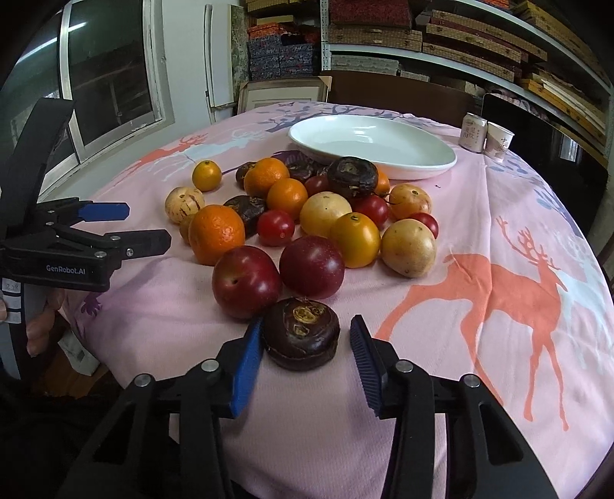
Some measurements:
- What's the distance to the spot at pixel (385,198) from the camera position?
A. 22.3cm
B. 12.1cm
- A
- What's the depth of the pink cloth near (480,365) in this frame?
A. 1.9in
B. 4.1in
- B
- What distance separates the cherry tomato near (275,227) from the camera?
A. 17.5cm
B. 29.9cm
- A
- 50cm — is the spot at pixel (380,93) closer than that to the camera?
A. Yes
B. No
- B
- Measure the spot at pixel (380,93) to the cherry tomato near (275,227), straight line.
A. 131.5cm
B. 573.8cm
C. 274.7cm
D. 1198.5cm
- A
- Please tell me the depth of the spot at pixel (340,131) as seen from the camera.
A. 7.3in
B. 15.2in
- B
